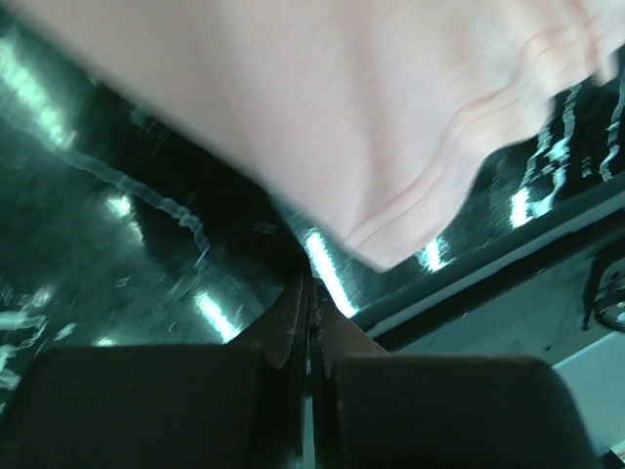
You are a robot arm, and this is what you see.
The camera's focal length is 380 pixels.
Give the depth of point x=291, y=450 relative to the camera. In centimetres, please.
8 centimetres
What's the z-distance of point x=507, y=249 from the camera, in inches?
8 inches
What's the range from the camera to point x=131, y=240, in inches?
5 inches
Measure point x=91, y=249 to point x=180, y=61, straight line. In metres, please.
0.06 metres
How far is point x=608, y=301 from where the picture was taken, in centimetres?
24 centimetres
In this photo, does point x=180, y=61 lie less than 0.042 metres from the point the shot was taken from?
no
